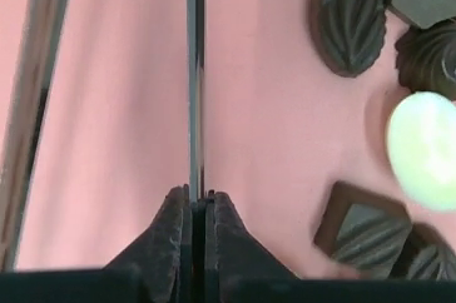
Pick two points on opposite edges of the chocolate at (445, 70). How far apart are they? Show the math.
Real size ≈ 2.4 cm
Opposite edges: (437, 23), (450, 98)
Apparent size = sqrt((450 - 437)^2 + (98 - 23)^2) = 76 px
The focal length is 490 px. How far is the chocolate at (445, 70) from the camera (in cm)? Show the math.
Depth = focal length * real size / apparent size = 490 * 2.4 / 76 = 15.5 cm
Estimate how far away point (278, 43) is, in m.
0.166
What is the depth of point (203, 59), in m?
0.168
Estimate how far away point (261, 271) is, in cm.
8.5
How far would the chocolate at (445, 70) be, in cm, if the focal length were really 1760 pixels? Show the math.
Depth = focal length * real size / apparent size = 1760 * 2.4 / 76 = 55.6 cm
